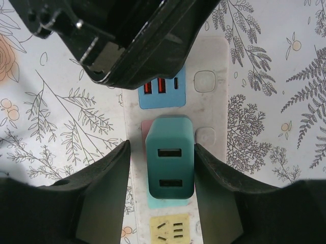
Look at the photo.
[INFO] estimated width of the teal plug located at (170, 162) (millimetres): 27
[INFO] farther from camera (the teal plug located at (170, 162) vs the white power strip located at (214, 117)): white power strip
